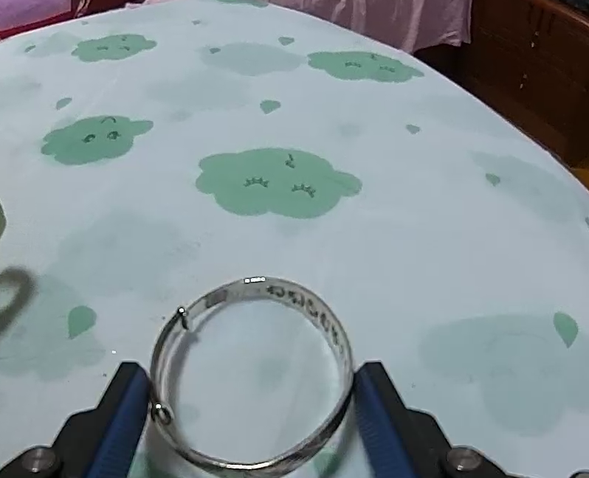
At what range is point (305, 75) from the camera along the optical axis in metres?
0.258

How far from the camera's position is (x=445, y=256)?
0.164 m

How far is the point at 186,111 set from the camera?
23.5 cm

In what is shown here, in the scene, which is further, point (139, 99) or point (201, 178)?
point (139, 99)

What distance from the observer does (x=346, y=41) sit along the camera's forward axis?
0.960ft

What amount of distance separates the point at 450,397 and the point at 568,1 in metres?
1.447

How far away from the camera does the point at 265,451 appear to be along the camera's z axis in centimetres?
11.7

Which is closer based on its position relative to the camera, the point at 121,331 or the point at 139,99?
the point at 121,331

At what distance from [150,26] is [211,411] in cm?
30.8

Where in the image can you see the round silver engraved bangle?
(252, 381)

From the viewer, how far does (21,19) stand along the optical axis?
694 mm

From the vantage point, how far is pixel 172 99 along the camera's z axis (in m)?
0.245

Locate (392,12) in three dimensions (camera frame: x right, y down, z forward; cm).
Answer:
(28.4, -62.7, 112.7)

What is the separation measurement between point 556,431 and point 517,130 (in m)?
0.172

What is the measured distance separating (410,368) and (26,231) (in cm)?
16.7

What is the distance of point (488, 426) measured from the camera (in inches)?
4.62

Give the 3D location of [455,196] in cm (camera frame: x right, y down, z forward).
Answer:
(6.9, -1.8, 18.5)

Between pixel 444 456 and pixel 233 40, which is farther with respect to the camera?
pixel 233 40
